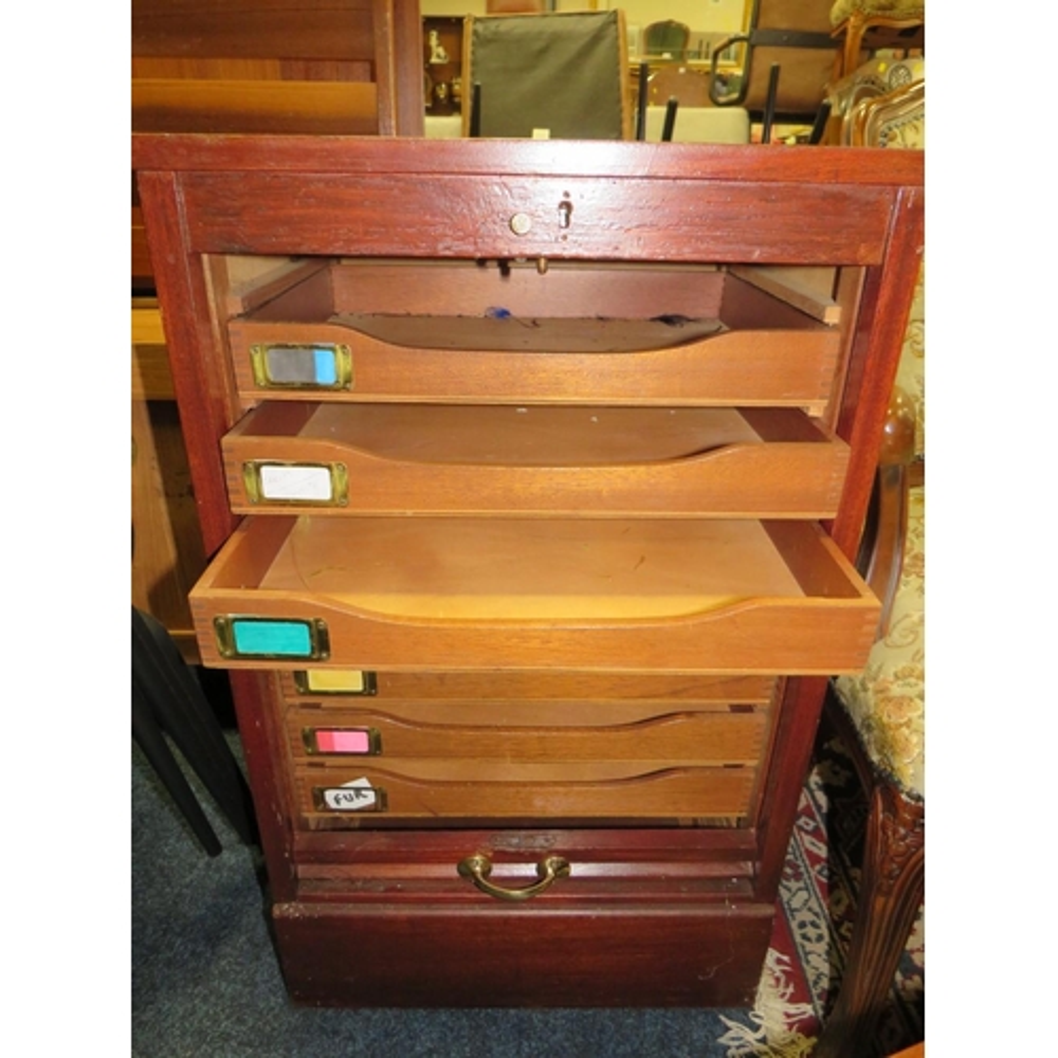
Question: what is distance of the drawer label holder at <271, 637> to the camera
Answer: Approximately 0.609 metres

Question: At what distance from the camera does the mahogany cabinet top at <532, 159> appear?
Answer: Approximately 0.560 metres

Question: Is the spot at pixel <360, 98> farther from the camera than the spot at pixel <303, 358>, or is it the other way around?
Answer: The spot at pixel <360, 98>

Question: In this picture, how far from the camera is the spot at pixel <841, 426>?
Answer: Approximately 0.655 metres

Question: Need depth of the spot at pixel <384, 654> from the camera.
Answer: Approximately 0.616 metres

